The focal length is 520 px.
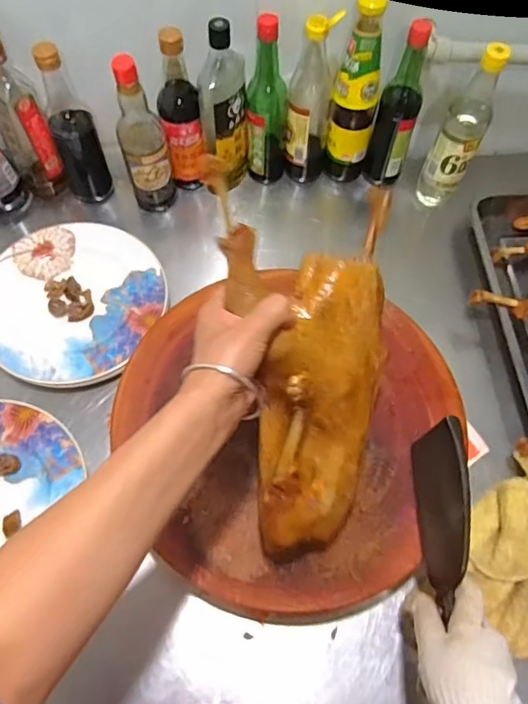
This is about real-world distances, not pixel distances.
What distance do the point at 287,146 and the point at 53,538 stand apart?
2.253 ft

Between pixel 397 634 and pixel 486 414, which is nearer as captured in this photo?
pixel 397 634

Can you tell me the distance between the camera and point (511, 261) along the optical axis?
2.661 ft

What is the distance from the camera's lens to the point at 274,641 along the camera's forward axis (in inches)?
22.58

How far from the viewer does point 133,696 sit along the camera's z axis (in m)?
0.551

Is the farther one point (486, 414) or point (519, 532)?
point (486, 414)

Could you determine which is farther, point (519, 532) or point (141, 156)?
point (141, 156)

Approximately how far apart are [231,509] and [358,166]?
60.0cm

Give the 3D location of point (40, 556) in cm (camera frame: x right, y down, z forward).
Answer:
(-12.9, 11.8, 29.9)

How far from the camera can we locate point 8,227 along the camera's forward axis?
0.891 m

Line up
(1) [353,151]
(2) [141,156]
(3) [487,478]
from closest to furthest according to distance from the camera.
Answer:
(3) [487,478] < (2) [141,156] < (1) [353,151]

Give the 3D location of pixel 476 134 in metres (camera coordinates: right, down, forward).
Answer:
(0.302, -0.309, 0.738)

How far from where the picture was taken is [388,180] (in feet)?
2.826

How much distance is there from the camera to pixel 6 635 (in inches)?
10.95

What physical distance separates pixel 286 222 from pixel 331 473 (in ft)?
2.217

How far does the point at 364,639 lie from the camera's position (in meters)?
0.575

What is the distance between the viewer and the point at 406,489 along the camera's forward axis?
1.886ft

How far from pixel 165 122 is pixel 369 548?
62.3 centimetres

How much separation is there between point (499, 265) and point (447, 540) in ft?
1.558

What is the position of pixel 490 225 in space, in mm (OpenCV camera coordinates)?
(361, -202, 827)

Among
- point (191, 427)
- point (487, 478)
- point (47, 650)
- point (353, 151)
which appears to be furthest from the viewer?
point (353, 151)

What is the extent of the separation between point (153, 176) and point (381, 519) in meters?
0.569

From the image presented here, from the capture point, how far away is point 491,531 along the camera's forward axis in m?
0.604
